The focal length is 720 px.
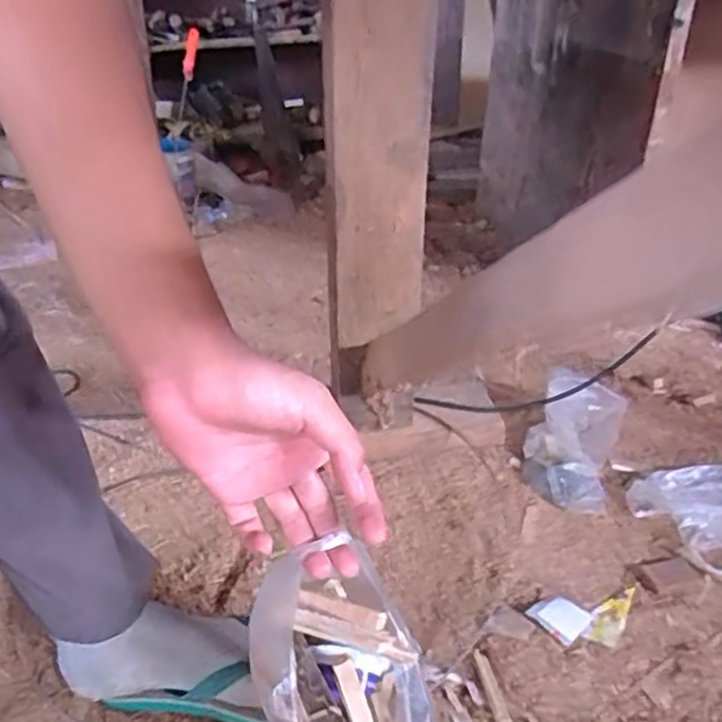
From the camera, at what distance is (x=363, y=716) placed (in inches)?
18.39

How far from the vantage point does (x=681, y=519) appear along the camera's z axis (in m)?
0.969

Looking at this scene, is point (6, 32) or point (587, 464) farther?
point (587, 464)

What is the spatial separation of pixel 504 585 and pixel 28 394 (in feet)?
1.917

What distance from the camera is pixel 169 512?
96.7 cm

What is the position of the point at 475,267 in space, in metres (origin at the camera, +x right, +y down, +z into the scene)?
(0.290, -0.239, 1.916)

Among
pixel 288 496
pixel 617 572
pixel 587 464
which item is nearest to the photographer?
pixel 288 496

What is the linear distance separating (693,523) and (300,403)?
2.527ft

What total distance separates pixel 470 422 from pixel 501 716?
0.470m

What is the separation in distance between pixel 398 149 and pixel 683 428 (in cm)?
70.9

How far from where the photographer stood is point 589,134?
164.2 cm

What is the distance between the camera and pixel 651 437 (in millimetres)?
1223

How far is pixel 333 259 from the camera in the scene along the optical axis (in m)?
0.928

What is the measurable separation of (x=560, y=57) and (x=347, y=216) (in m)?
1.191

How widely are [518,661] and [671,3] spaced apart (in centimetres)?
121.3

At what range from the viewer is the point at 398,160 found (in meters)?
0.867

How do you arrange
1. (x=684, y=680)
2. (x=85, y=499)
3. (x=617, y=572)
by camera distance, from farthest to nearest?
1. (x=617, y=572)
2. (x=684, y=680)
3. (x=85, y=499)

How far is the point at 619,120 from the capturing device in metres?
1.533

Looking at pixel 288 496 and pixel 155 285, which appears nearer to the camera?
pixel 155 285

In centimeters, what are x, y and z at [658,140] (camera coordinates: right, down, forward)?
(54.9, -40.8, 142.0)

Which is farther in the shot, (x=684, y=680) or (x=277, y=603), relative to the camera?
(x=684, y=680)

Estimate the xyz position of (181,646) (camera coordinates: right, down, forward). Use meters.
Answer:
(-0.174, 0.275, 0.672)

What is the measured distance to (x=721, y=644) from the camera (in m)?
0.820
